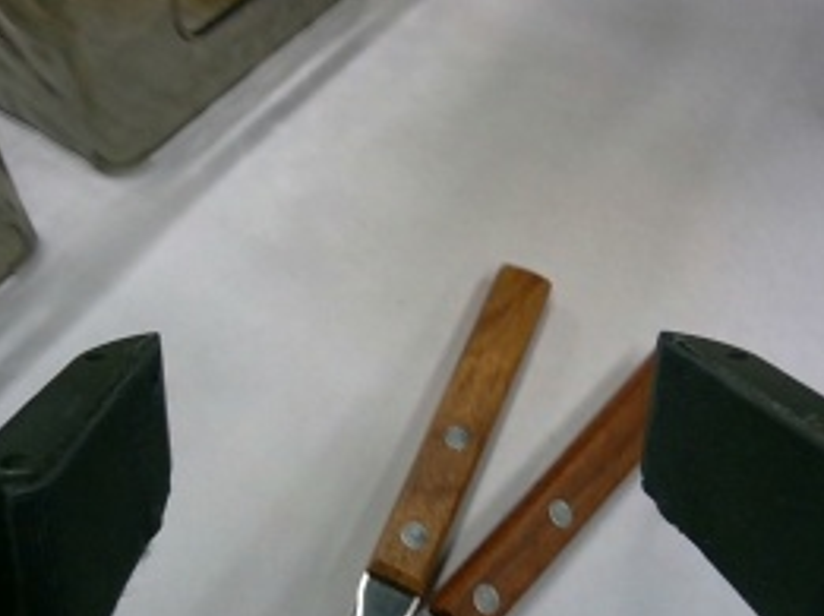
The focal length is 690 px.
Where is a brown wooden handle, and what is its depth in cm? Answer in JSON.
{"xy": [415, 532], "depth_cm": 15.2}
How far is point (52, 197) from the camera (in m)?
0.21
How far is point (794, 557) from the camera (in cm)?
7.4
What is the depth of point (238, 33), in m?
0.23
